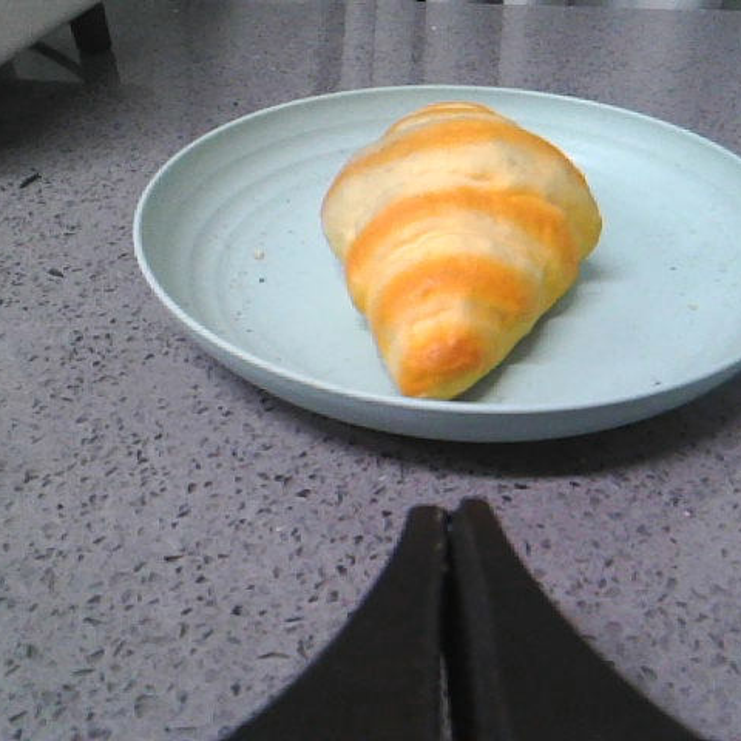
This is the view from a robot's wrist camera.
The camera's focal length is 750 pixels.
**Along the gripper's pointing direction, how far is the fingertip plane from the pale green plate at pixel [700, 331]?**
110 mm

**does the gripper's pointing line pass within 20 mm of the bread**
no

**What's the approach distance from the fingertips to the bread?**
96 mm

